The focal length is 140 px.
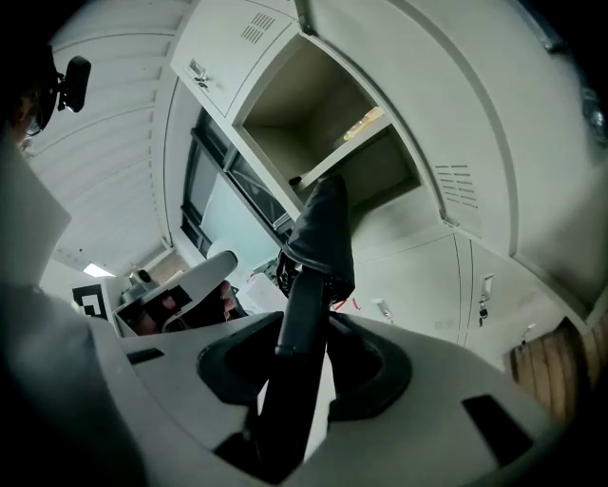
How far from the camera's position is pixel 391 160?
48.3 centimetres

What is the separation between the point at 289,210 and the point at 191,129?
6.221 feet

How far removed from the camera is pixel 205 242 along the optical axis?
252.7 centimetres

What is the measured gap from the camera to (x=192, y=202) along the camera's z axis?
2.162 meters

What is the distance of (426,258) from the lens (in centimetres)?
24.9

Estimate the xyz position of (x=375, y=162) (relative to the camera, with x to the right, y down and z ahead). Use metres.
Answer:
(0.289, -0.327, 0.517)

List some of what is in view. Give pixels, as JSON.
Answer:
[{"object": "handle", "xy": [302, 328]}, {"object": "folded canopy", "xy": [321, 228]}]

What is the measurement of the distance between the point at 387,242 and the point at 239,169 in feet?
4.906

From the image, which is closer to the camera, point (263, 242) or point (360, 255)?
point (360, 255)

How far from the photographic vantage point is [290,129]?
1.686 ft

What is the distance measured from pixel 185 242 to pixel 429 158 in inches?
169.05

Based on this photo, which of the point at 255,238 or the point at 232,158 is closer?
the point at 232,158

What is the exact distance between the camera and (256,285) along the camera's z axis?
4.144 feet

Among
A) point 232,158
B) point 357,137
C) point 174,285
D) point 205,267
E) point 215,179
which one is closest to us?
point 174,285

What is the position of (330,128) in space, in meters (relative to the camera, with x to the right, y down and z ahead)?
(0.103, -0.475, 0.514)

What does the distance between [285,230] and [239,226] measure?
72.8cm

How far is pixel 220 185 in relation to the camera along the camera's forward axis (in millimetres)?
1497

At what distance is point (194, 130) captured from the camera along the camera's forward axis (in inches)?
44.51
